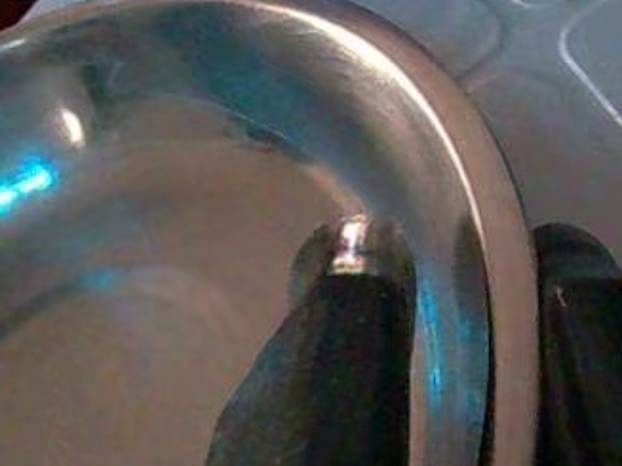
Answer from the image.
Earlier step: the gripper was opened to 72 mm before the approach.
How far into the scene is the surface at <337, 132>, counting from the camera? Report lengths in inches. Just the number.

5.4

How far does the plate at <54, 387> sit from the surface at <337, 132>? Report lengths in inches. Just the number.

2.8

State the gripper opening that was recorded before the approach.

The gripper was opened to 72 mm.

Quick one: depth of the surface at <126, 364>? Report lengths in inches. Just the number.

5.6

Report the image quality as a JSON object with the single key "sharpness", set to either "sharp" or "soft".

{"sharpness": "soft"}

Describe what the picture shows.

Two dark gripper fingers are positioned on either side of the rim of a shiny round metal dish, which rests on a grey surface with curved lines.

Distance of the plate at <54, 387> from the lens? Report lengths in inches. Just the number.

5.9

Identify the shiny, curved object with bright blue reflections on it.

It is a round metal dish, like a bowl or pan.

